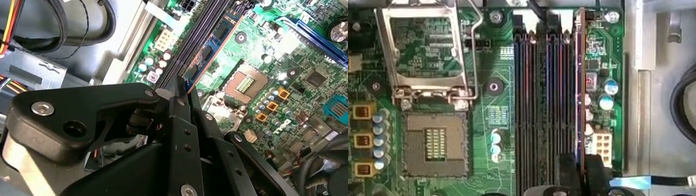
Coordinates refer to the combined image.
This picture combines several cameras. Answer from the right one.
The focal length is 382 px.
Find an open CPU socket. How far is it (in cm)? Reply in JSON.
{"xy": [435, 141], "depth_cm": 23.9}
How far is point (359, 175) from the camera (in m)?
0.235
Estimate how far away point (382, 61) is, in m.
0.238
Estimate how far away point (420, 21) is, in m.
0.236
